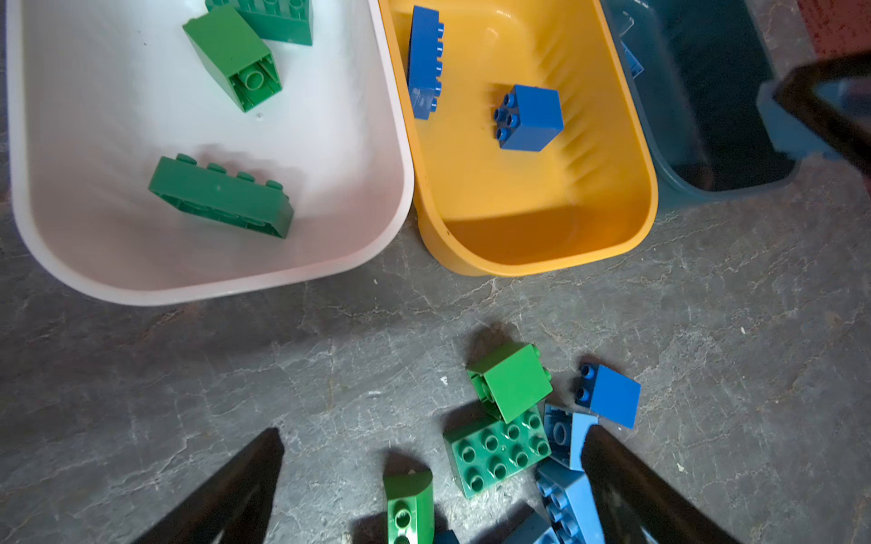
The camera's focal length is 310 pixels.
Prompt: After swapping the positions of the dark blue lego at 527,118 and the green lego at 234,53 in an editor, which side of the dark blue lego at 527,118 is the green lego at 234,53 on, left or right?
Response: Right.

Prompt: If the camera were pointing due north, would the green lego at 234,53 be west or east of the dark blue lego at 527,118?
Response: West.

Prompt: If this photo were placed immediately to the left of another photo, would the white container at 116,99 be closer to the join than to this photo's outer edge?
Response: No.

